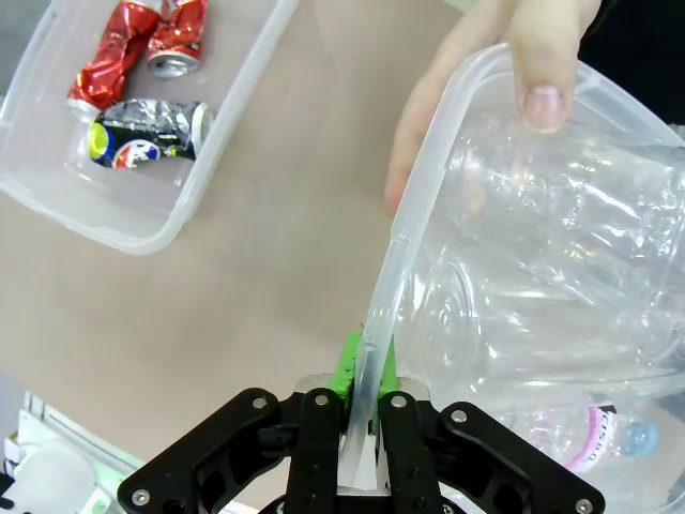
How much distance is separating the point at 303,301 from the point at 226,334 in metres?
0.081

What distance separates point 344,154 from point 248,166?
87 mm

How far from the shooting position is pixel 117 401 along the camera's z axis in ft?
1.164

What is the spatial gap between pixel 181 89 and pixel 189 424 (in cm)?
33.8

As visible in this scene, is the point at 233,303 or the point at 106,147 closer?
the point at 106,147

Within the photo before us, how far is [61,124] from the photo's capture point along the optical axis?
0.316 metres

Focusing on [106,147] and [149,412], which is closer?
[106,147]

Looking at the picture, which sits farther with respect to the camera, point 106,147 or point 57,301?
point 57,301

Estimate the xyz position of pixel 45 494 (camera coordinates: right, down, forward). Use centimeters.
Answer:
(-45.6, 35.5, 38.6)

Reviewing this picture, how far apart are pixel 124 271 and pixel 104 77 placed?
0.189 meters

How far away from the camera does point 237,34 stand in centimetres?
32.0

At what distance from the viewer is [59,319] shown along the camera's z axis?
34.1 cm

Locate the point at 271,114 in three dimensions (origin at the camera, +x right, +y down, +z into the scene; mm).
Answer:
(-65, -135, 333)

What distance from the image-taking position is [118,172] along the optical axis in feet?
1.078

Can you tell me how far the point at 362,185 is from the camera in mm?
346

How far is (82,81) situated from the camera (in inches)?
10.74

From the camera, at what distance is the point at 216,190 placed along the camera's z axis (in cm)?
33.8
